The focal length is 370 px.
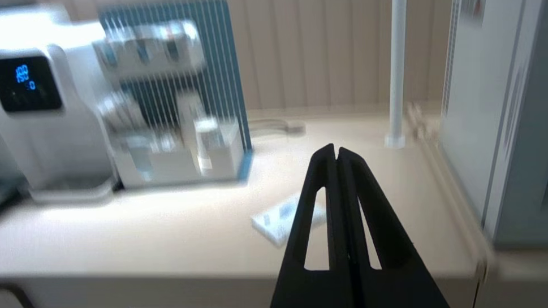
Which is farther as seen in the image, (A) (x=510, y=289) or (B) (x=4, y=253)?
(B) (x=4, y=253)

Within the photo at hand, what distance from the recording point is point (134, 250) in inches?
27.70

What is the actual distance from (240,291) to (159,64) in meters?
0.498

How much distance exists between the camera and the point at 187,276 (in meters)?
0.621

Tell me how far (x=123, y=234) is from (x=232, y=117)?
37.4cm

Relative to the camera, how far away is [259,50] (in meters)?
1.124

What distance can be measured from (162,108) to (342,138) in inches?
18.81

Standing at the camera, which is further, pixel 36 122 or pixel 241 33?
pixel 241 33

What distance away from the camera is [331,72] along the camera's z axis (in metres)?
1.129

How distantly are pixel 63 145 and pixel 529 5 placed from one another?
38.21 inches

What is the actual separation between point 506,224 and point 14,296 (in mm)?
890

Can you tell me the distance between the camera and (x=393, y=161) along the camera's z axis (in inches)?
34.44

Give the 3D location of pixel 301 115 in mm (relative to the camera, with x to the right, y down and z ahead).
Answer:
(87, -121, 1186)

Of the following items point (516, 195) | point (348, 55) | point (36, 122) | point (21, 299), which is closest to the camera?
point (516, 195)

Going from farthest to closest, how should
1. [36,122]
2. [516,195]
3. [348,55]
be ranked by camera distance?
[348,55] > [36,122] > [516,195]

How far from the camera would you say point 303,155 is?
96.3 centimetres

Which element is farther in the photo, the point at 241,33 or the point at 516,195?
the point at 241,33

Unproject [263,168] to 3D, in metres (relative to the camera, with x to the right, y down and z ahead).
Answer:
(-0.025, 0.037, 0.928)

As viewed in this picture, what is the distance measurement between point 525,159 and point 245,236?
1.562 feet

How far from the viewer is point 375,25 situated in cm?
104.9

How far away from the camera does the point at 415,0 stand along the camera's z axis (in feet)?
3.294

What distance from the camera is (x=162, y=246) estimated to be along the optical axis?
2.300 ft

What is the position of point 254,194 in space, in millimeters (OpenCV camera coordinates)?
(-42, 91, 820)
